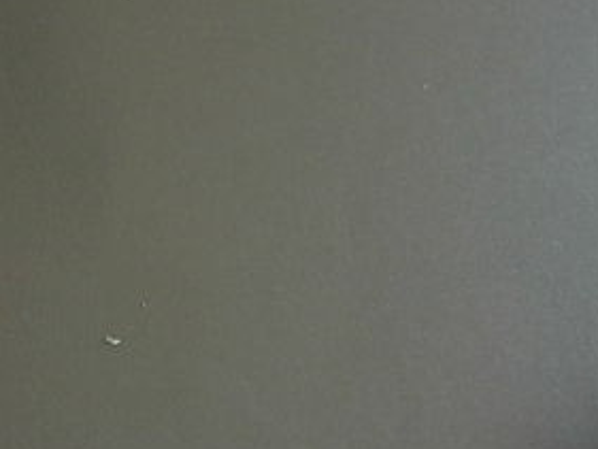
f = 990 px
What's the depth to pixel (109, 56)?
Roughly 9.6 in
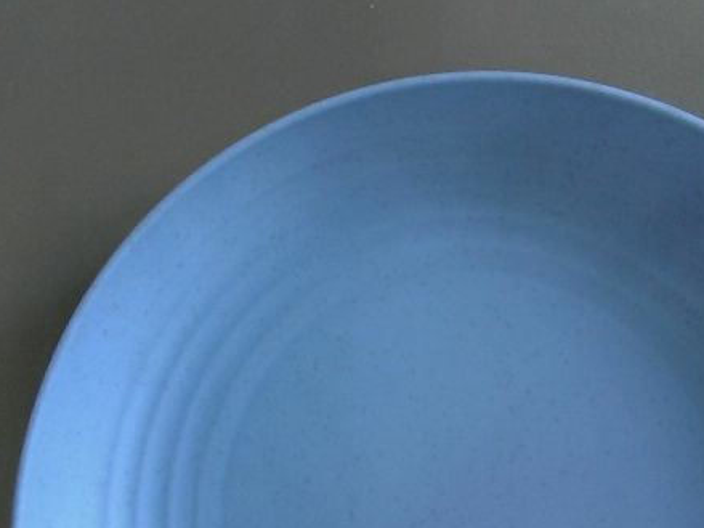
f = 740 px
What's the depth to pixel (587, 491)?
Roughly 7.6 in
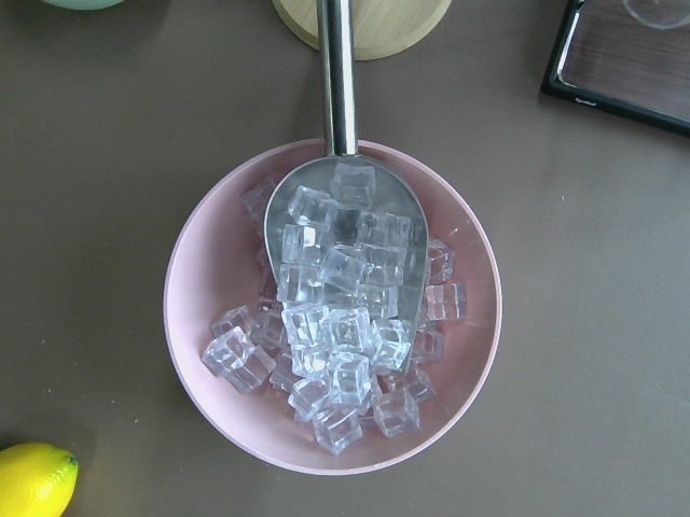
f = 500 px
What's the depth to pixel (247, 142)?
Roughly 15.5 in
